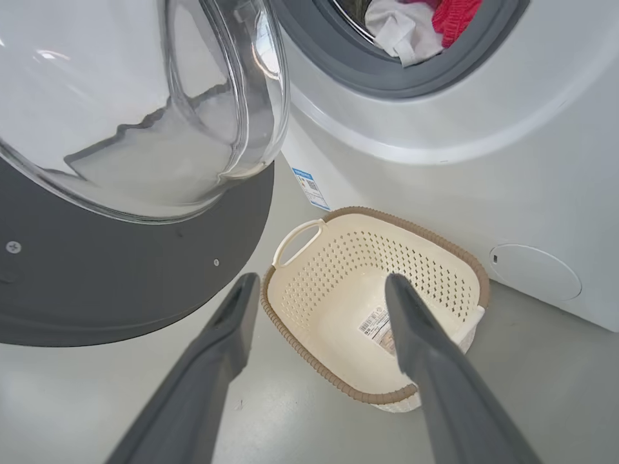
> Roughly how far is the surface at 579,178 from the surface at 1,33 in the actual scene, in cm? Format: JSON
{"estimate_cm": 42.1}
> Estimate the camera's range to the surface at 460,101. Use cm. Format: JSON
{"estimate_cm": 33.1}
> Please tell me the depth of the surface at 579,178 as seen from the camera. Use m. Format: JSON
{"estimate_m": 0.274}
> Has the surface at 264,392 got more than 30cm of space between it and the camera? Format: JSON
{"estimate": true}
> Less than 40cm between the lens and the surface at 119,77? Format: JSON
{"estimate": true}
